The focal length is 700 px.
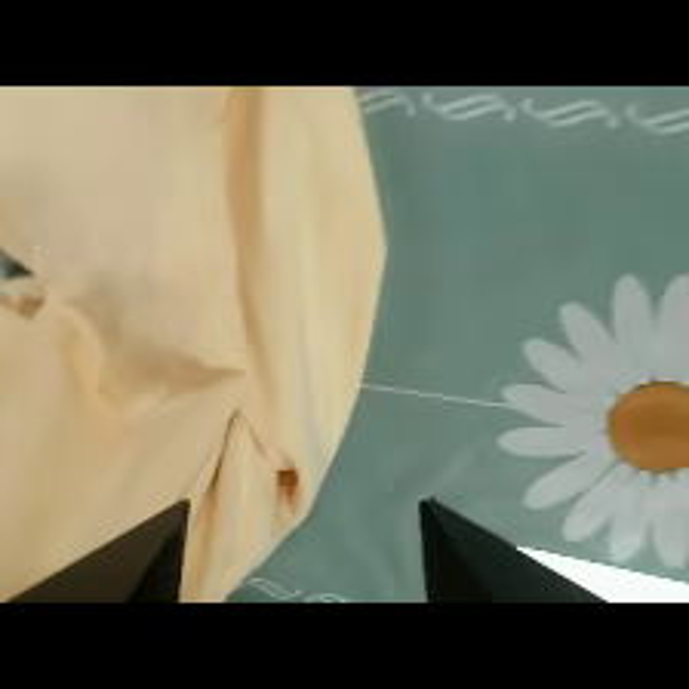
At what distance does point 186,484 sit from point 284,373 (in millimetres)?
51

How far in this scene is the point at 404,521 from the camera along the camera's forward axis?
31.5cm

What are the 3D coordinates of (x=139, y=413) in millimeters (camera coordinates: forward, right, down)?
(253, -57, 11)

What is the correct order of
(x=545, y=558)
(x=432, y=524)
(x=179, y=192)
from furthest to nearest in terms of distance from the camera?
(x=545, y=558), (x=179, y=192), (x=432, y=524)

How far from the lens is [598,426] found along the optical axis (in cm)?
28.2

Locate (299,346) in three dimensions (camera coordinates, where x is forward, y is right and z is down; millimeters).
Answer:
(252, 0, -14)

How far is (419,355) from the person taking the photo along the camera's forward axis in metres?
0.291

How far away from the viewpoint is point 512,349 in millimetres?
281

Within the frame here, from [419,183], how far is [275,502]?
13.3cm

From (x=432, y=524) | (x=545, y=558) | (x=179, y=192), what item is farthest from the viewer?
(x=545, y=558)

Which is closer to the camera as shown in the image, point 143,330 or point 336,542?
point 143,330

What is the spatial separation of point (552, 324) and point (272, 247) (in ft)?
0.377

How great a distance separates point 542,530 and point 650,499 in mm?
44

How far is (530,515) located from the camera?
300 mm

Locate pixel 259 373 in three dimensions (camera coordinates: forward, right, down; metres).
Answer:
(0.246, -0.013, -0.004)

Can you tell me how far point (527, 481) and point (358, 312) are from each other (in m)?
0.104

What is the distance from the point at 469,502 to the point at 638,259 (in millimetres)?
118

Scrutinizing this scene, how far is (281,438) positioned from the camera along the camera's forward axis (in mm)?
252

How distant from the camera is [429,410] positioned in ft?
0.973

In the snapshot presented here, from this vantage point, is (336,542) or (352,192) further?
(336,542)

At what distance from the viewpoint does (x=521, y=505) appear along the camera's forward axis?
300 millimetres

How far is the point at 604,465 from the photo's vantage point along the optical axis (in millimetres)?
287

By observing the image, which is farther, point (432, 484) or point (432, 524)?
point (432, 484)
